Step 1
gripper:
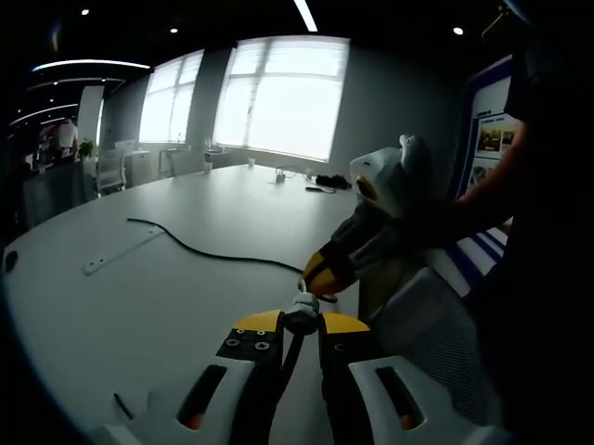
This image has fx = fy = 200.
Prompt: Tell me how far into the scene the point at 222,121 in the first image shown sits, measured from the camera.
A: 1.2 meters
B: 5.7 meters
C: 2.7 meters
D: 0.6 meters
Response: C: 2.7 meters

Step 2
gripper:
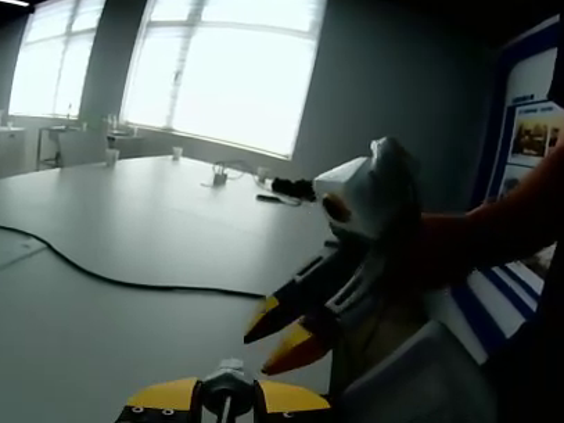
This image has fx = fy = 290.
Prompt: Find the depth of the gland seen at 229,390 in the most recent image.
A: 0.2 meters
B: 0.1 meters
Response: B: 0.1 meters

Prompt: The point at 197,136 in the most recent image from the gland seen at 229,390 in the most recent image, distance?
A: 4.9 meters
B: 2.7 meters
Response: B: 2.7 meters

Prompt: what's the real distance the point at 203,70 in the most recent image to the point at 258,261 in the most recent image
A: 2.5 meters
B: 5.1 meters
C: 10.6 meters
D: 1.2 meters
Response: A: 2.5 meters

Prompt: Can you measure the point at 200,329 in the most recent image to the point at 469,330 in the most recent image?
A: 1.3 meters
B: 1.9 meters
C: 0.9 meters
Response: B: 1.9 meters

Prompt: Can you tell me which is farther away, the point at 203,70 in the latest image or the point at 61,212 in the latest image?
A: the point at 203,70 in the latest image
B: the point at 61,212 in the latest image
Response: A: the point at 203,70 in the latest image

